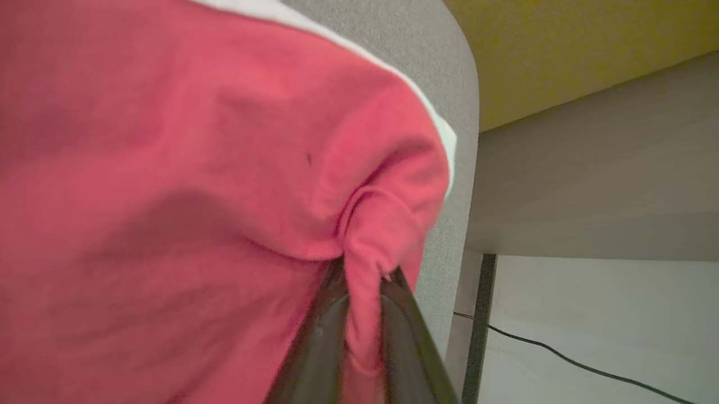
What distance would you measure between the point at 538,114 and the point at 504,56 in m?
0.159

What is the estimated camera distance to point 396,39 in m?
0.213

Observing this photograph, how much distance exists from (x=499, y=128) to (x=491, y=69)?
0.165 meters

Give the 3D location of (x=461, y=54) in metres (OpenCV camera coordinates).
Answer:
(0.102, -0.170, 0.273)

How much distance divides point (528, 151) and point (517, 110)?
7.3cm

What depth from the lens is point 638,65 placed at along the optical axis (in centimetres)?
31.4

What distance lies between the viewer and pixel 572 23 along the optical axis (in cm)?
29.0

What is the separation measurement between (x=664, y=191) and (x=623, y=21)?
198 mm

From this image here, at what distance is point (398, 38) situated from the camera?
0.215m

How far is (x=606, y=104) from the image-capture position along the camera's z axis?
0.377 meters

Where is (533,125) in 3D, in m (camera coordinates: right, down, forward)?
(0.293, -0.167, 0.461)

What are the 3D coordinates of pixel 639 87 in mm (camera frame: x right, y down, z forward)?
(367, -180, 344)

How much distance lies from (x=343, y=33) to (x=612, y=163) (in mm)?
398

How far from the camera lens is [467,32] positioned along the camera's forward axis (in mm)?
335

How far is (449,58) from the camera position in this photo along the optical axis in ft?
0.840

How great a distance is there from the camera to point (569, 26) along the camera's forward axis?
29.4cm

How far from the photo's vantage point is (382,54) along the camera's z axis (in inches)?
7.83
